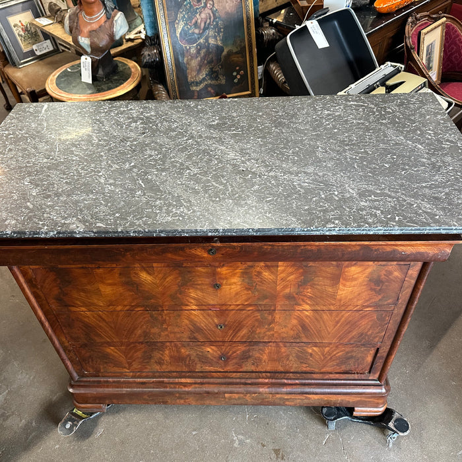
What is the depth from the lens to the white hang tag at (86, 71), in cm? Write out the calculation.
Opposite edges: (85, 55), (86, 82)
Real size across the view ≈ 14.9 cm
Apparent size = √((86 − 85)² + (82 − 55)²) = 27 px
Focal length ≈ 420 px
Distance from the camera = focal length × real size / apparent size = 420 × 14.9 / 27 = 231.8 cm
